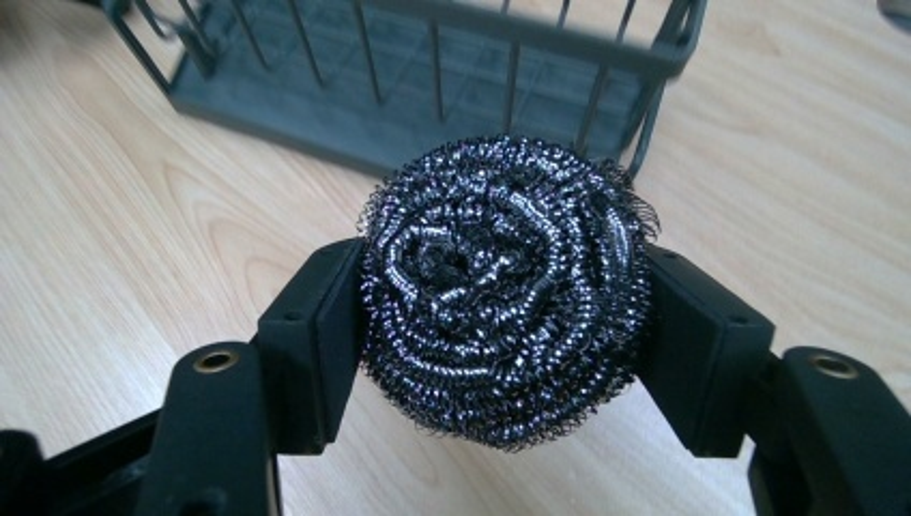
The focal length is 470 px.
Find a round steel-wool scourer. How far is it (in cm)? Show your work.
Position in the image: (508, 228)
Opposite edges: (364, 279), (646, 307)
Span in pixels = √((646 − 364)² + (307 − 279)²) = 283 px
Physical span ≈ 5.3 cm
Distance from the camera = focal length × physical span / span in pixels = 470 × 5.3 / 283 = 8.8 cm
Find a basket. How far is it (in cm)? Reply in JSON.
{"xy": [366, 80], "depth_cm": 22.7}
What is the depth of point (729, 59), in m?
0.26
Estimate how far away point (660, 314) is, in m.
0.09
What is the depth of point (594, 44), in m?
0.13
